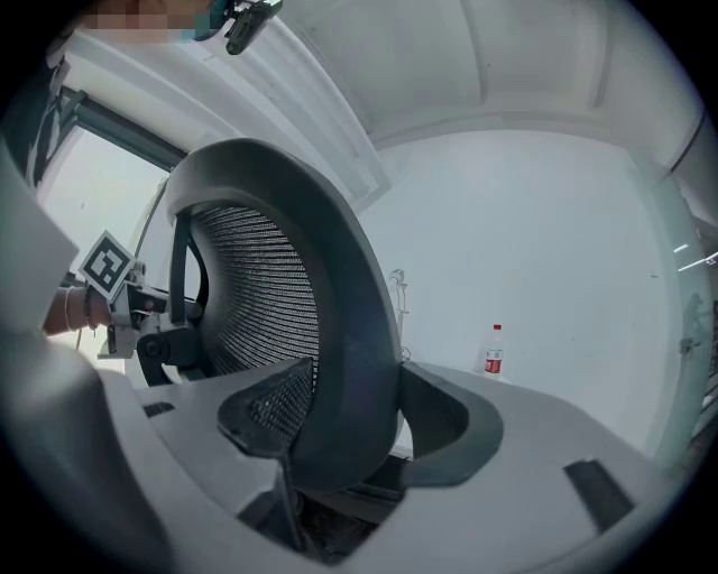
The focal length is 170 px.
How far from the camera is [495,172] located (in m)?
0.76

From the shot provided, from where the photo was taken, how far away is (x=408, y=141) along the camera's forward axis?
3.803ft

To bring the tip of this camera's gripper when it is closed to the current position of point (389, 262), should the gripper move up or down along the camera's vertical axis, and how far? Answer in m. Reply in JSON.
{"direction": "up", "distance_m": 0.169}

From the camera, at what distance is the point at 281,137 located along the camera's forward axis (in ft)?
2.56

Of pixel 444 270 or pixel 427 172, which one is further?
pixel 427 172

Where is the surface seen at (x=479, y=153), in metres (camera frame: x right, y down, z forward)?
(0.810, -0.873, 0.831)

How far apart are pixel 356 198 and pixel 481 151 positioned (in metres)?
0.98

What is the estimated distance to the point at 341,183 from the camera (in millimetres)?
1170

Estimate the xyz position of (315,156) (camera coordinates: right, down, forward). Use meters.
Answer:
(-0.282, -0.821, 0.937)

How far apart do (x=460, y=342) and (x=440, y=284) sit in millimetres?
296

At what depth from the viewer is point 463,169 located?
0.87 meters

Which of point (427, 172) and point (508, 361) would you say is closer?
point (508, 361)

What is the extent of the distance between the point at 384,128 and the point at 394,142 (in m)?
0.39

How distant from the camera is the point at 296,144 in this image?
0.84 m

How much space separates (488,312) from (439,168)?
958 millimetres

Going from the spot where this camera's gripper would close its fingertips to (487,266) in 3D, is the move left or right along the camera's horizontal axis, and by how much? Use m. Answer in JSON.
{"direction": "right", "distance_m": 0.622}

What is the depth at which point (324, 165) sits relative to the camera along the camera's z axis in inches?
39.77

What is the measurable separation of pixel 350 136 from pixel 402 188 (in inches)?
19.25

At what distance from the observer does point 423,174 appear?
39.93 inches

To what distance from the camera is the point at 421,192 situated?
991 millimetres

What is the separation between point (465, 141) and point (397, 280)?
1218mm

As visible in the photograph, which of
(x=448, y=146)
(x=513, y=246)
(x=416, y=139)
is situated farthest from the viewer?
(x=416, y=139)

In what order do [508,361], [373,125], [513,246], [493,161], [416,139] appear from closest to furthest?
1. [508,361]
2. [513,246]
3. [493,161]
4. [416,139]
5. [373,125]

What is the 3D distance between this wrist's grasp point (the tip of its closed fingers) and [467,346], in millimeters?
779

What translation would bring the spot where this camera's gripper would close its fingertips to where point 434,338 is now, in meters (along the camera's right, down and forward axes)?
(0.368, 0.213, 0.645)

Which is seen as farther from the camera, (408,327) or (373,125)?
(373,125)

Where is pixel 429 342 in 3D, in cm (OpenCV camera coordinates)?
(33.7, 29.0, 75.9)
